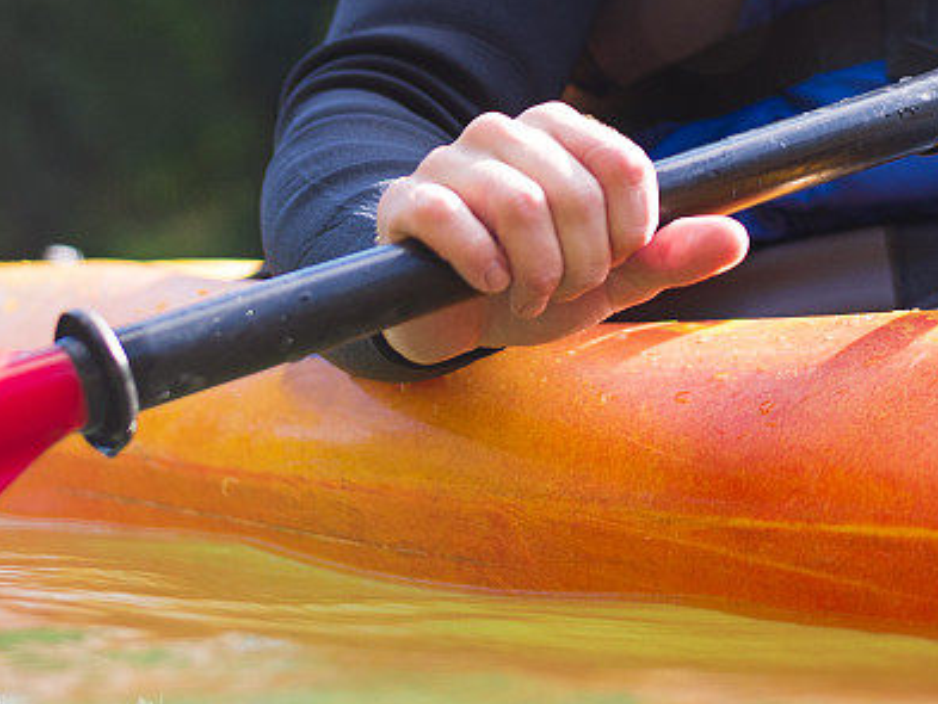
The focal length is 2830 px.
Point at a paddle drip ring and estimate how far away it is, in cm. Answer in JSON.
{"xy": [101, 380], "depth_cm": 113.7}
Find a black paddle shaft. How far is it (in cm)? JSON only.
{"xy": [430, 285], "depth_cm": 113.3}
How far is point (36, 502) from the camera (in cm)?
164.9
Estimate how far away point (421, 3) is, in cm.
134.7
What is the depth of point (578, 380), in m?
1.308
